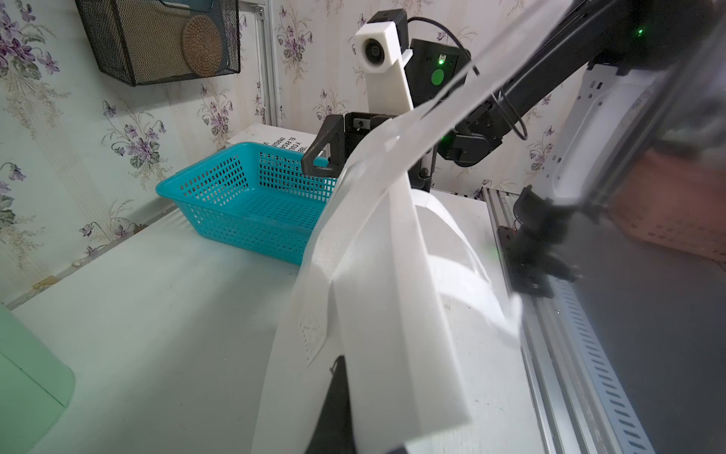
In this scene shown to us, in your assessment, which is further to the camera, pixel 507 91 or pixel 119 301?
pixel 119 301

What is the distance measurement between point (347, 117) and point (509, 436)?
399 millimetres

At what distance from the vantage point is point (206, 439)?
267 millimetres

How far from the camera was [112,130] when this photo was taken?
0.463 meters

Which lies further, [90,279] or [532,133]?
[532,133]

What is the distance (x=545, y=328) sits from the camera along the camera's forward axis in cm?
42.8

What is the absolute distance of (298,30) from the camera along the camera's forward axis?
2.454ft

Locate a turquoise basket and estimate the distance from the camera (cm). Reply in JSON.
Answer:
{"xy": [243, 204], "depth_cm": 59.9}

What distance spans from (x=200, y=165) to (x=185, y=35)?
0.703 ft

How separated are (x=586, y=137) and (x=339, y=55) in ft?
2.121

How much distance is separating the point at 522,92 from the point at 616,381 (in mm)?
409

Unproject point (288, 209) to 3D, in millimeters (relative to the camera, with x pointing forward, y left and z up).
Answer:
(602, 165, 33)

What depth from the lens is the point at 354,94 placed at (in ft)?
2.617

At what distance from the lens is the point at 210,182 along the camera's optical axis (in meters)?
0.534

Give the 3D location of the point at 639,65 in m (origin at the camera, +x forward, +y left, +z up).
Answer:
(0.314, -0.348, 0.184)

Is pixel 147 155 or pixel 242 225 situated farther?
pixel 147 155

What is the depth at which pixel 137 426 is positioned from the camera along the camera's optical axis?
0.882 feet

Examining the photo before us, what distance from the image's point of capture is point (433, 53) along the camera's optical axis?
278 mm

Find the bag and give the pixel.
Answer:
(377, 275)
